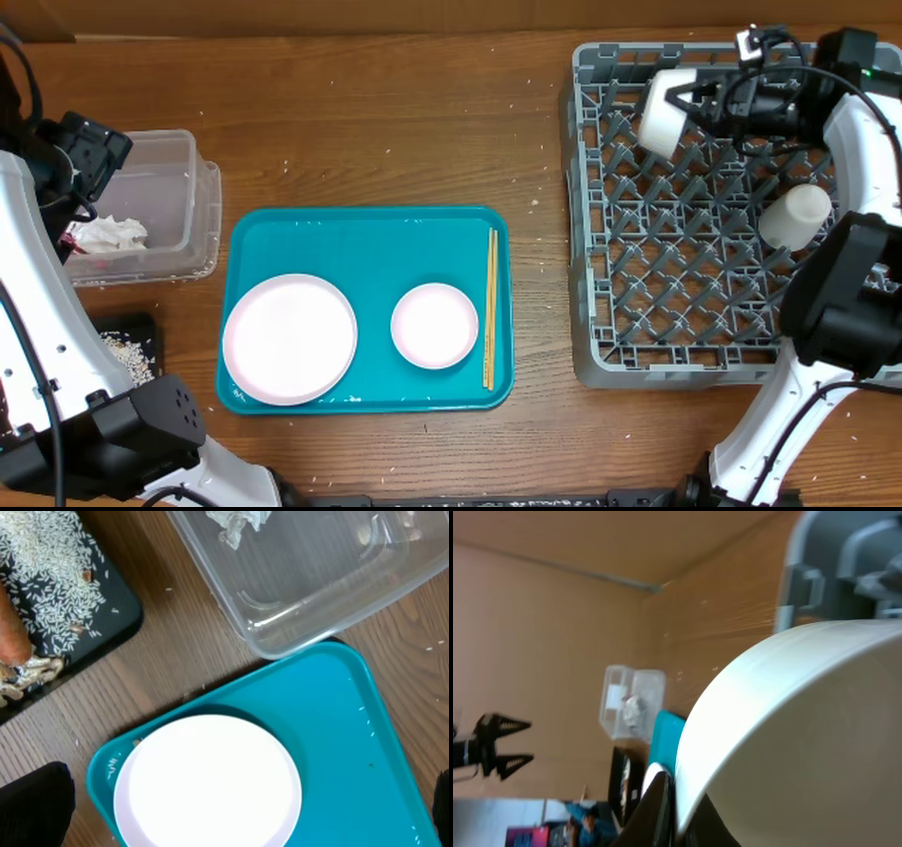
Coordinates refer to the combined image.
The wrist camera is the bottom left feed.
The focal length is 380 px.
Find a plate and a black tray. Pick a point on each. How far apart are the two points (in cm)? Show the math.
Plate: at (208, 788), depth ~ 38.2 cm
Black tray: at (102, 614), depth ~ 34.2 cm
Gap in the image plane ~ 19.4 cm
Depth gap = 38.2 - 34.2 = 4.0 cm
Total distance = sqrt(gap in the image plane**2 + depth gap**2) = sqrt(19.4**2 + 4.0**2) = 19.8 cm
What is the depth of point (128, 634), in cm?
35.1
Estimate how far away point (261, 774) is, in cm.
38.5
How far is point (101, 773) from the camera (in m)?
0.37
